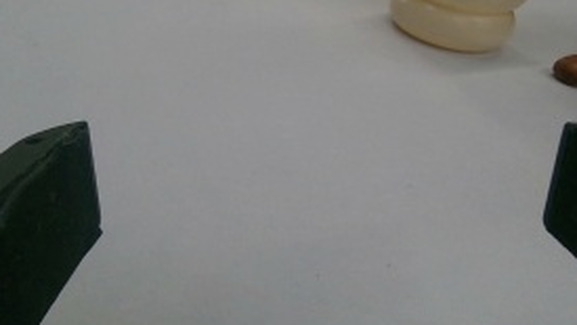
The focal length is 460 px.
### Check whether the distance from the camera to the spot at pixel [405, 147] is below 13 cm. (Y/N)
N

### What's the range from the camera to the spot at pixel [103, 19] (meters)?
0.31

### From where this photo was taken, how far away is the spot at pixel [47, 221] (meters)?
0.07

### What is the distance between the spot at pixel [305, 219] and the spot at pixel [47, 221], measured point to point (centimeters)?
13

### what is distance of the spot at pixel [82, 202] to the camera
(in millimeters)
84

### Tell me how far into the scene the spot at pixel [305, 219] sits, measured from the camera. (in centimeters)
19

